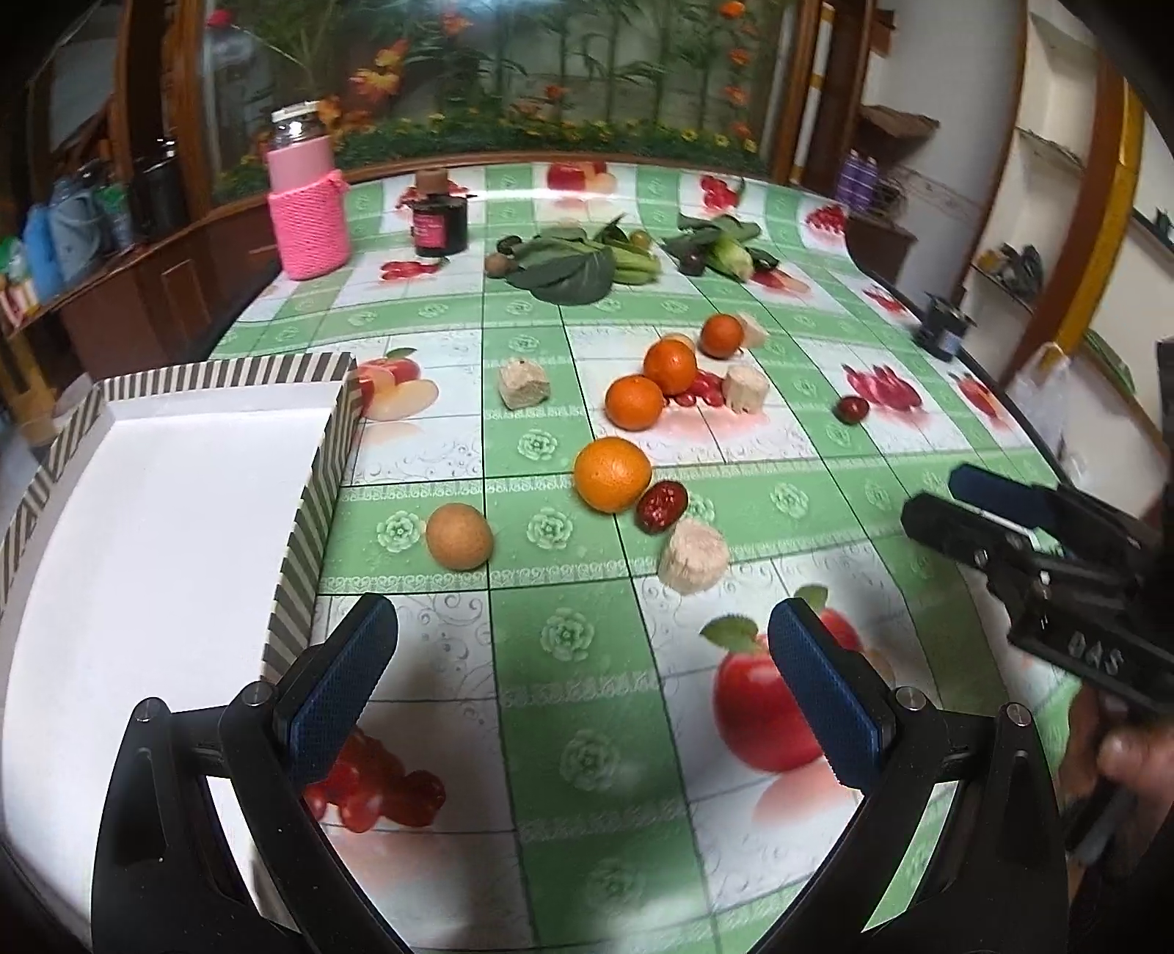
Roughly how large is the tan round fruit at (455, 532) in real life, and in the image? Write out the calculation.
Actual span ≈ 2.8 cm
Endpoints: (442, 505), (474, 568)
Apparent span = √((474 − 442)² + (568 − 505)²) = 71 px
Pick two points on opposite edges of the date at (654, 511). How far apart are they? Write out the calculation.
Actual span ≈ 2.8 cm
Endpoints: (639, 527), (682, 485)
Apparent span = √((682 − 639)² + (527 − 485)²) = 60 px
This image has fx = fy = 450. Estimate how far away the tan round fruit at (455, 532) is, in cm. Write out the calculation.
Depth = focal length × actual span / apparent span = 450 × 2.8 / 71 = 17.7 cm
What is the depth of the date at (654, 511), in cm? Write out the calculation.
Depth = focal length × actual span / apparent span = 450 × 2.8 / 60 = 21.0 cm
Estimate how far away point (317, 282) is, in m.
0.364
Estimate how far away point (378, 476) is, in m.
0.208
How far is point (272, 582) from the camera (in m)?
0.158
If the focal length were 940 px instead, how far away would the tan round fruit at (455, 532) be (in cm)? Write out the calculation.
Depth = focal length × actual span / apparent span = 940 × 2.8 / 71 = 37.1 cm
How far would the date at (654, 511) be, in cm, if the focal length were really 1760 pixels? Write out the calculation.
Depth = focal length × actual span / apparent span = 1760 × 2.8 / 60 = 82.1 cm
